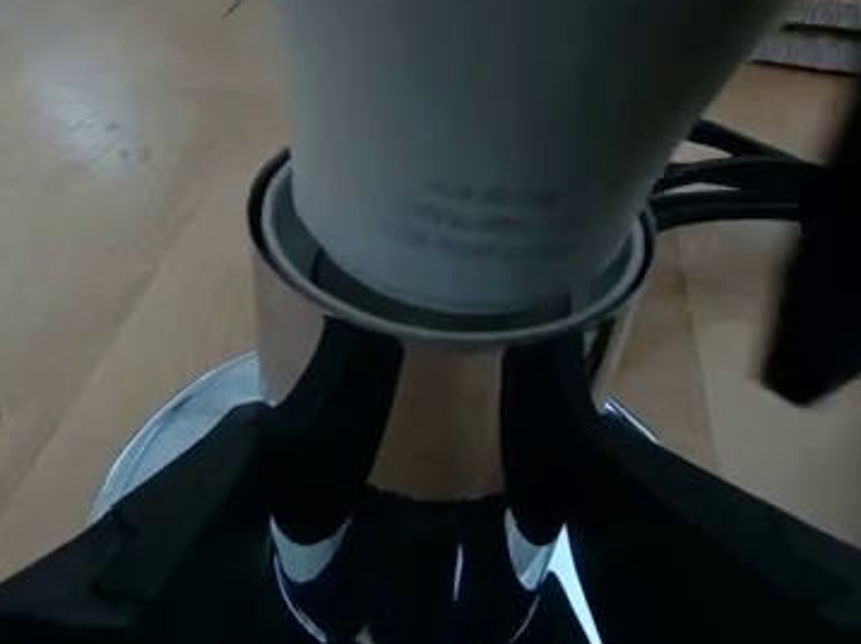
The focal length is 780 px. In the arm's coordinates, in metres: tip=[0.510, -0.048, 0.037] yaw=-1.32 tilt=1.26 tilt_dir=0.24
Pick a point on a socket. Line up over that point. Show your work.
Socket: at (438, 520)
Going straight down, the gripper lands at: (395, 596)
Gap right in the image ≈ 0.001 m
Gap up in the image ≈ -0.021 m (as if seen from straight overhead; perspective puts the point's pixel above the landing spot)
Image right, in the arm's axes = (cos(yaw), sin(yaw)) = (cos(-1.32), sin(-1.32)) = (0.248, -0.969)
Image up, in the arm's axes = (-sin(yaw), cos(yaw)) = (0.969, 0.248)
Move = gap right × image right + gap up × image up = 0.001 × (0.248, -0.969) + (-0.021) × (0.969, 0.248) = (-0.020, -0.006) m
Target = tip + move = (0.510, -0.048) + (-0.020, -0.006) = (0.490, -0.054) m
Length of the move = √((-0.020)² + (-0.006)²) = 0.021 m
Lined up to begin with (within 0.02 m)? 0.021 ≥ 0.02, so no
